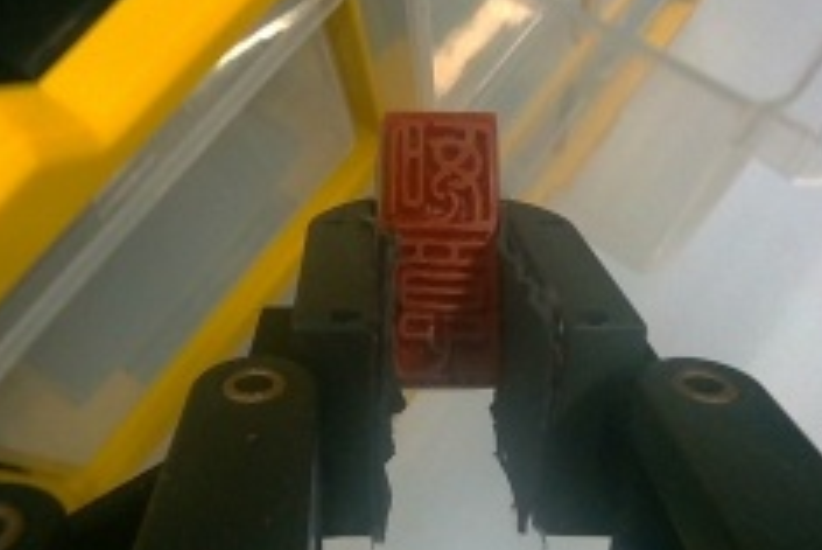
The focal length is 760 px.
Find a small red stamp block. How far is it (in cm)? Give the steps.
Location: (438, 152)
Opposite edges: (438, 113), (438, 383)
Apparent size = 383 - 113 = 270 px
Actual size ≈ 3.9 cm
Distance from the camera = focal length · actual size / apparent size = 760 · 3.9 / 270 = 11.0 cm
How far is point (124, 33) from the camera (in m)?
0.114
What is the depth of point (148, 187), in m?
0.125
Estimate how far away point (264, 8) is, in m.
0.122
